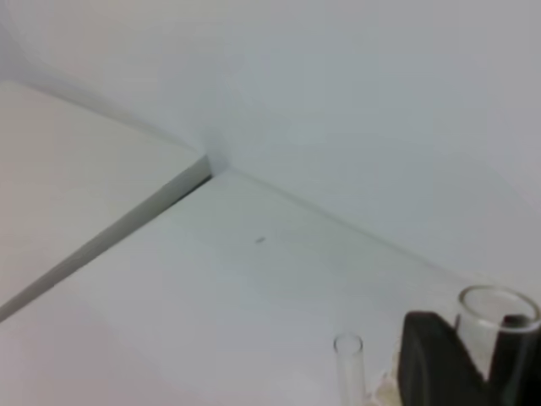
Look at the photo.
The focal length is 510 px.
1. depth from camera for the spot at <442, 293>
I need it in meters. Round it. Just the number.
0.43
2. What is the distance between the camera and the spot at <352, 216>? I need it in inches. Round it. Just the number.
20
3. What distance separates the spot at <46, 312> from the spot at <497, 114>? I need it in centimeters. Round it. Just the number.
39
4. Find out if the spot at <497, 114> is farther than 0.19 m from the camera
yes
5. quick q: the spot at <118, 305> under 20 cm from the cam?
no
